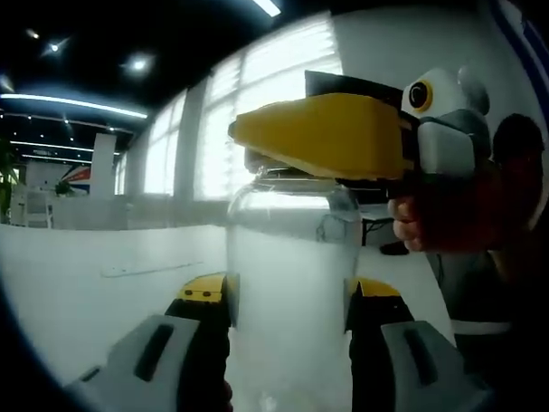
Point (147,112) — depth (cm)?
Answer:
Roughly 317.2cm.
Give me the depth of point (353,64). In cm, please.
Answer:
Roughly 113.1cm.
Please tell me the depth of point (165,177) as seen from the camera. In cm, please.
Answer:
Roughly 260.6cm.
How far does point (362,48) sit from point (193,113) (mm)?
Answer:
Roughly 2277mm.
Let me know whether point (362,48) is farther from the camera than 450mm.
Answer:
Yes.
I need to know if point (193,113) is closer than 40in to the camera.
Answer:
No.
